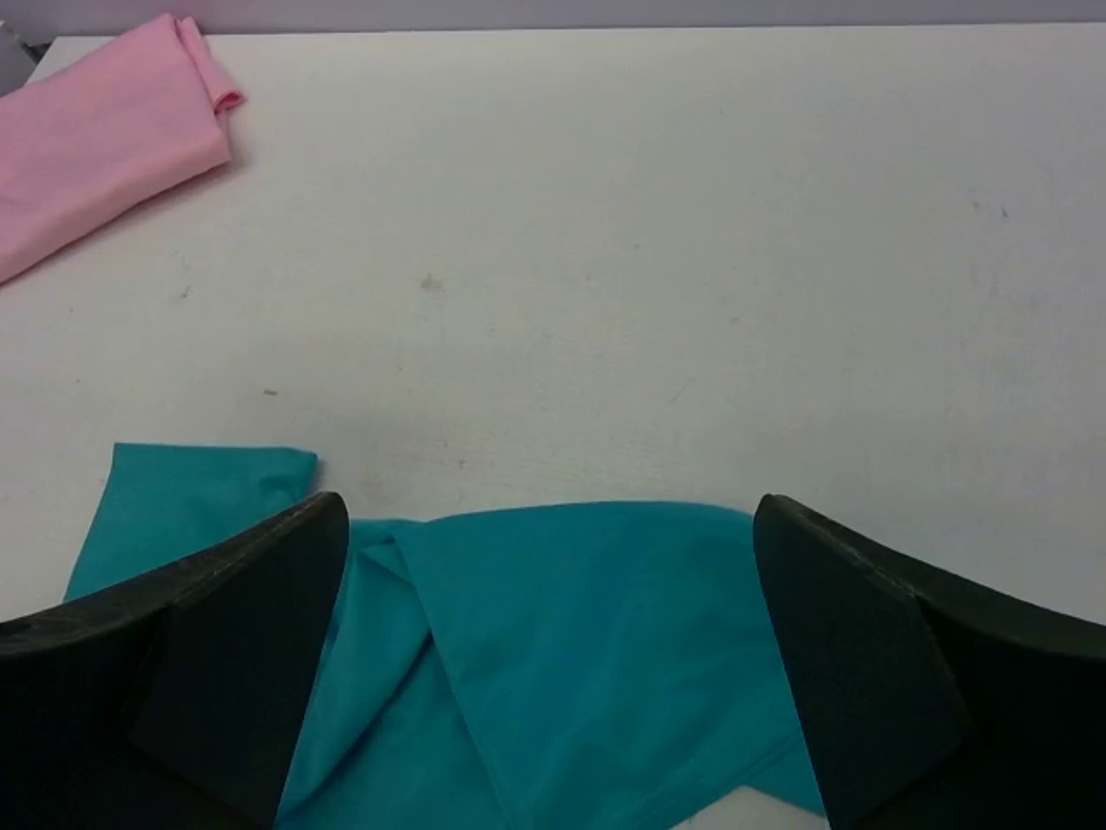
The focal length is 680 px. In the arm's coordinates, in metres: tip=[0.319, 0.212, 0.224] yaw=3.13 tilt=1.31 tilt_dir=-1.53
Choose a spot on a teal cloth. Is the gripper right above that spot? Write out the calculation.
Teal cloth: pixel (579, 657)
Where the gripper would land: (623, 622)
Gap right in the image ~ -0.021 m
Gap up in the image ~ -0.016 m
Image right, in the arm's axes = (cos(yaw), sin(yaw)) = (cos(3.13), sin(3.13)) = (-1.000, 0.012)
Image up, in the arm's axes = (-sin(yaw), cos(yaw)) = (-0.012, -1.000)
Move = gap right * image right + gap up * image up = -0.021 * (-1.000, 0.012) + (-0.016) * (-0.012, -1.000) = (0.021, 0.016) m
Target = tip + move = (0.319, 0.212) + (0.021, 0.016) = (0.340, 0.228) m
Distance to move = sqrt(0.021**2 + 0.016**2) = 0.026 m
Lined up (within 0.02 m)? 0.026 >= 0.02, so no
